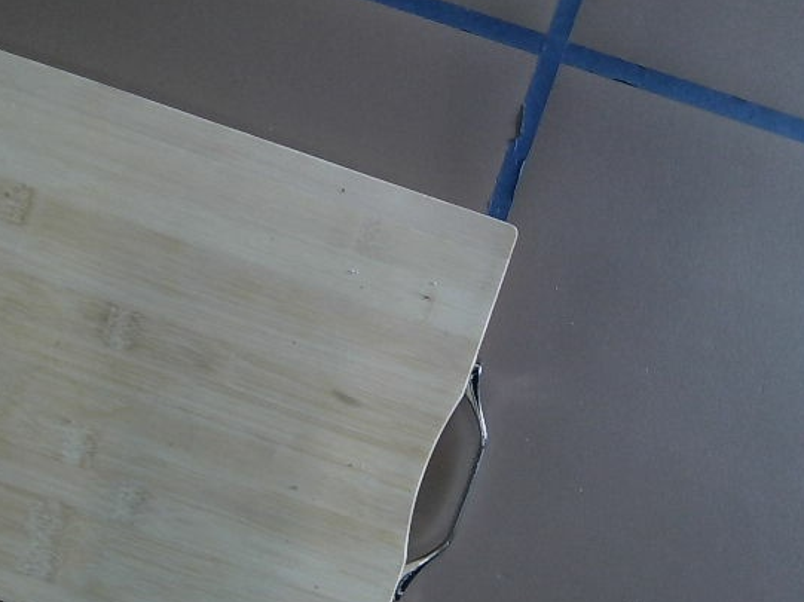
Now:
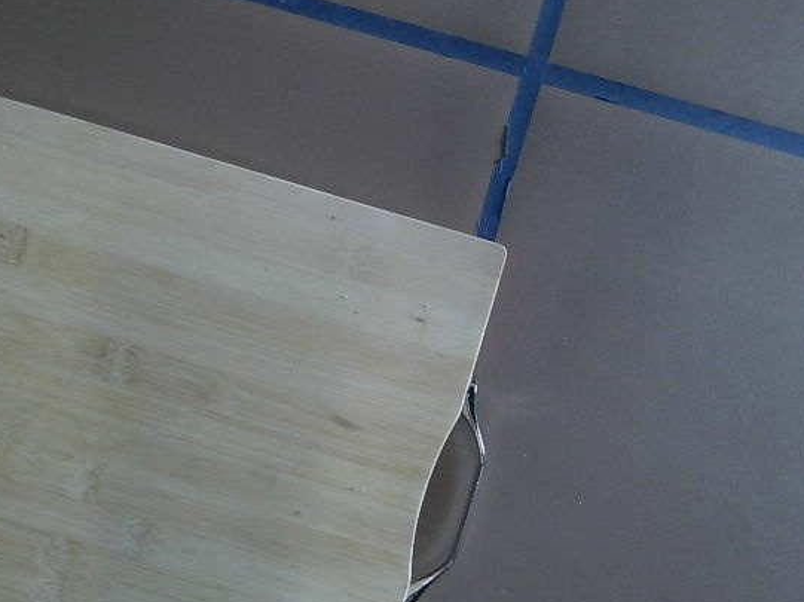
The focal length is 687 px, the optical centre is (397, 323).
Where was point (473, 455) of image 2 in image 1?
[474, 437]
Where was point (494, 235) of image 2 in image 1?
[505, 215]
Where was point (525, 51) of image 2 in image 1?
[545, 29]
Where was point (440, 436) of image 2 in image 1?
[442, 416]
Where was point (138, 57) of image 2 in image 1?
[152, 18]
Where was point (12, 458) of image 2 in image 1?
[9, 420]
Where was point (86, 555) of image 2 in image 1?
[80, 520]
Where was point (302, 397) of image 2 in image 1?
[304, 371]
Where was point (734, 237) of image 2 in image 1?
[749, 227]
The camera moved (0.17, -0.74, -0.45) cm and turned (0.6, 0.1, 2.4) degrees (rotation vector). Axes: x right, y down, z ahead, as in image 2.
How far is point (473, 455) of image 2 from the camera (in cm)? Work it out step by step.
Match in image 1: (474, 437)
Lens distortion: small
Without the rotation = (474, 437) rotated by (-0.6, -0.1, -2.4) degrees = (478, 441)
Disparity in y = 441 - 455 = -14 px
Pixels from centre = 441 - 323 = 118 px
Depth = (focal length * move down - pixels from centre * move ahead) / disparity = (687 * (-0.74) - 118 * (-0.45)) / (-14) = (-508.38 - (-53.1)) / (-14) = -455.28 / (-14) = 32.5 cm
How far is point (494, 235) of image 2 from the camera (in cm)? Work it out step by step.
Match in image 1: (505, 215)
Lens distortion: small
Without the rotation = (505, 215) rotated by (-0.6, -0.1, -2.4) degrees = (499, 218)
Disparity in y = 218 - 235 = -17 px
Pixels from centre = 218 - 323 = -105 px
Depth = (focal length * move down - pixels from centre * move ahead) / disparity = (687 * (-0.74) - (-105) * (-0.45)) / (-17) = (-508.38 - 47.25) / (-17) = -555.63 / (-17) = 32.7 cm
